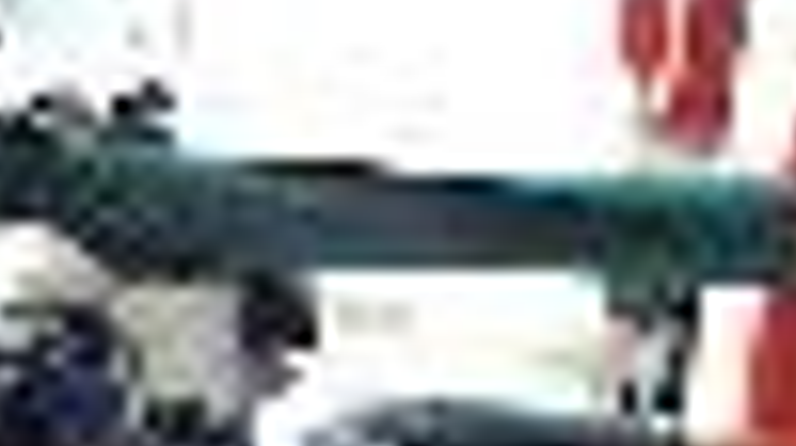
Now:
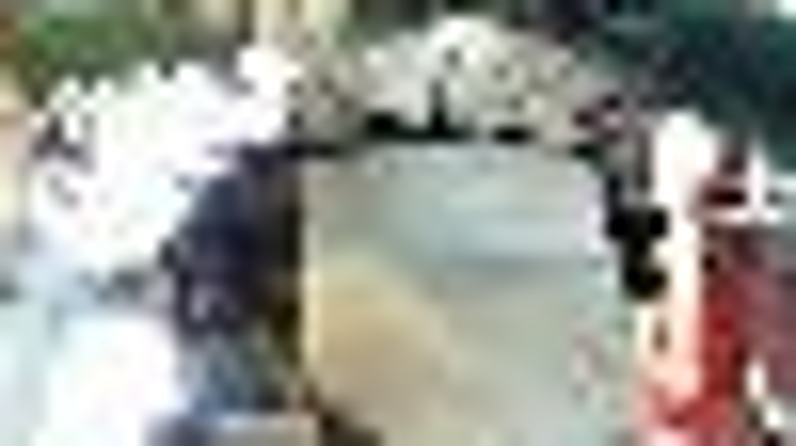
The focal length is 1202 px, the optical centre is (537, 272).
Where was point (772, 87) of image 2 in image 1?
moved
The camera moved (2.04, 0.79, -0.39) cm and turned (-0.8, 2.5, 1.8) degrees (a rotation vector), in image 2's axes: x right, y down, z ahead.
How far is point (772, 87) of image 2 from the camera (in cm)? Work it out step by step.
Match in image 1: it moved, so can't triangulate
Depth by eye: about 27.3 cm
